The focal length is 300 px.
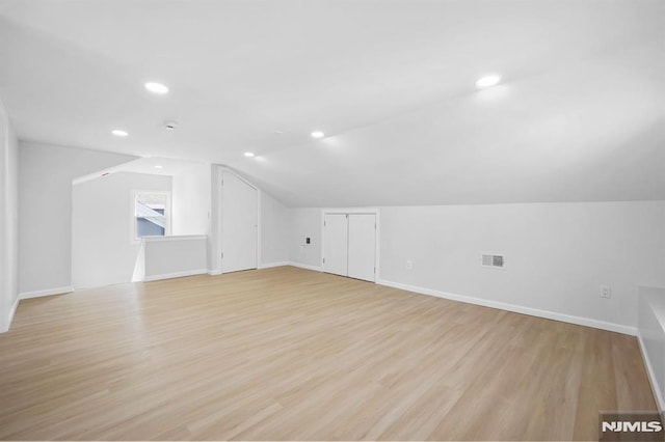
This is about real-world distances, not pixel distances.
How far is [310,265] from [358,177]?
287cm

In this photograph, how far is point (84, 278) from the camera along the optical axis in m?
6.58

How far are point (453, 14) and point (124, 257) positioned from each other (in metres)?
8.05

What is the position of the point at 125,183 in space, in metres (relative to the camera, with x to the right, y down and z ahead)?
(-4.95, -0.91, 7.09)

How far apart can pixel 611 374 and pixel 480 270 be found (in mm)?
1845

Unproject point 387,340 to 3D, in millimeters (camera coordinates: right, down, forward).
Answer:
(532, 1171, 2898)

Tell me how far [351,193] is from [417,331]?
270 cm

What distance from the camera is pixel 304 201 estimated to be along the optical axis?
6457mm

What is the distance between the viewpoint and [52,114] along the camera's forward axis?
3111mm

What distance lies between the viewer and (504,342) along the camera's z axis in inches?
112

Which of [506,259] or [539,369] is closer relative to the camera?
[539,369]

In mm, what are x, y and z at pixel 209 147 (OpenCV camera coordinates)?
(-1893, -1126, 4566)

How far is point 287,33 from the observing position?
69.3 inches

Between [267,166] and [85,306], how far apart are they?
332cm

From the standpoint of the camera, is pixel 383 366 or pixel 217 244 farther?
pixel 217 244

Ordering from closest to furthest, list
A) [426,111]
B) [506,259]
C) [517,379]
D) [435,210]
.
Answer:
[517,379] < [426,111] < [506,259] < [435,210]

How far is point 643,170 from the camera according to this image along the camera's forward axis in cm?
268

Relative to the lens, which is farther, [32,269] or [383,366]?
[32,269]

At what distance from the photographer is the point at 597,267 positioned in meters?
3.24

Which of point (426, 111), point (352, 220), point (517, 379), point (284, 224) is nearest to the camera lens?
point (517, 379)

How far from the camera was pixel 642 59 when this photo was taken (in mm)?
1902

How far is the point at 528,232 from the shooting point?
12.1 feet

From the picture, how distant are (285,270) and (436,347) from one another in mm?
4349
